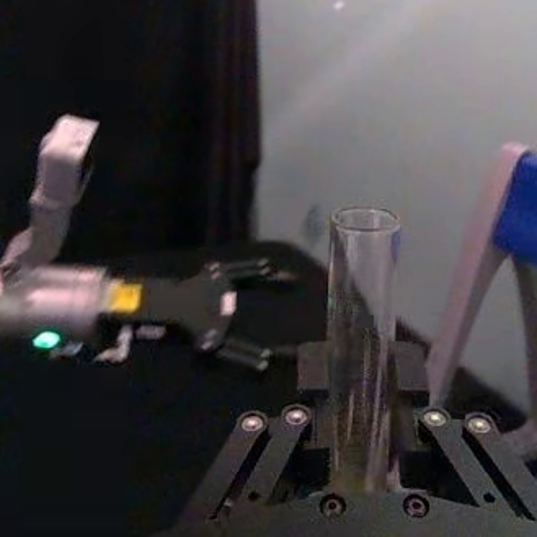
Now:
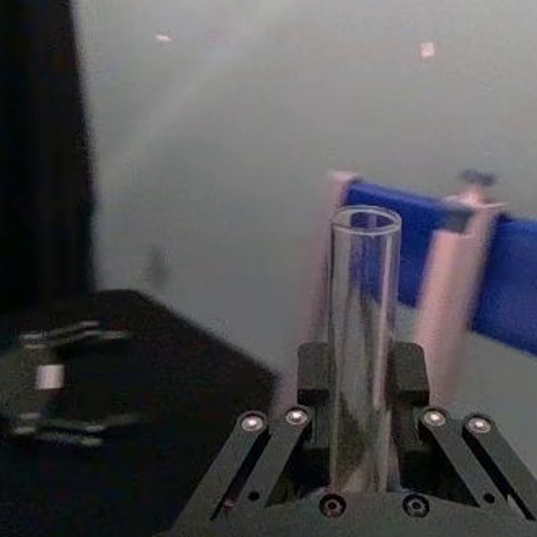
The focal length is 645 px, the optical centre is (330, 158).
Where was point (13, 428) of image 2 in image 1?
[198, 342]
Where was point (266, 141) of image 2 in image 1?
[432, 110]
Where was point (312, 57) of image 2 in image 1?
[487, 31]
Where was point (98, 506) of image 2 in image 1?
hidden
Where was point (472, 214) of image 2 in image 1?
out of view
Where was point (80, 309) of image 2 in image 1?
[242, 253]
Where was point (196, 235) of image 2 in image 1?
[354, 197]
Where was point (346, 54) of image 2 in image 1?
[524, 29]
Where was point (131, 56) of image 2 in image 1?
[306, 21]
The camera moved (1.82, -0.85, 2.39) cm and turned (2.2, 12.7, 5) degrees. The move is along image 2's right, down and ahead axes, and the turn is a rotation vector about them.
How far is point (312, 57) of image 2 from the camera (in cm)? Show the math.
Same point in image 1: (487, 31)
Lens distortion: small
With the camera's turn undone = (487, 31) rotated by (-2.2, -12.7, -5) degrees = (331, 53)
Parallax in x = 331 − 312 = 19 px
Pixels from centre = 331 − 330 = 1 px
Depth = (focal length × move right − pixels from centre × move ahead) ÷ parallax = (645 × 1.82 − 1 × 2.39) ÷ 19 = (1173.9 − 2.39) ÷ 19 = 1171.51 ÷ 19 = 61.7 cm
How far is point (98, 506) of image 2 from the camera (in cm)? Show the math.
Same point in image 1: hidden, so can't triangulate
Depth ≈ 50.8 cm
